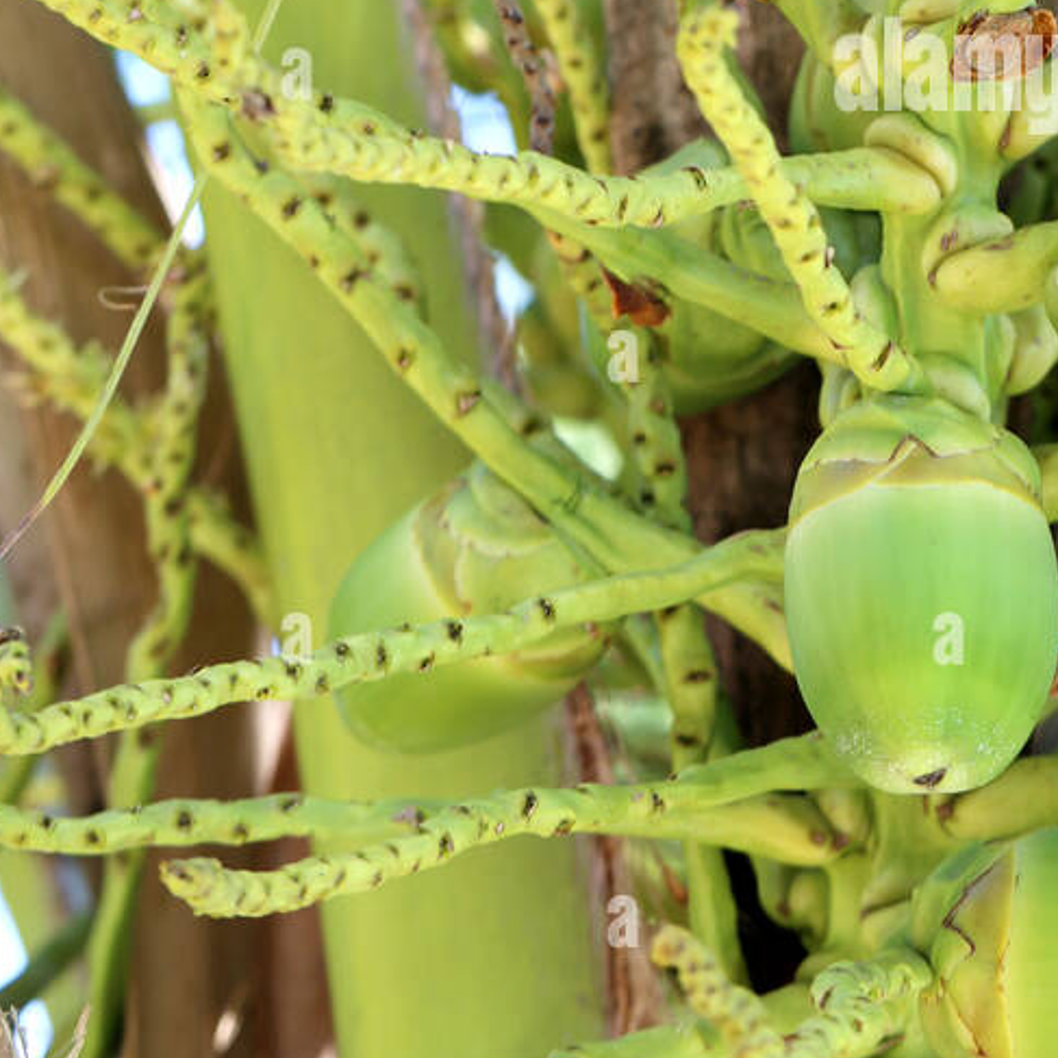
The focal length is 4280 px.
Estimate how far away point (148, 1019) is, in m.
1.443
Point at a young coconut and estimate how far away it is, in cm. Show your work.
Location: (920, 594)
Edges: (904, 400), (935, 791)
Span in the image = √((935 − 904)² + (791 − 400)²) = 392 px
Physical span ≈ 9.0 cm
Distance = focal length × physical span / span in the image = 4280 × 9.0 / 392 = 98.3 cm
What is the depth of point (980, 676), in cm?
97.0
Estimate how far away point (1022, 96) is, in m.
1.036
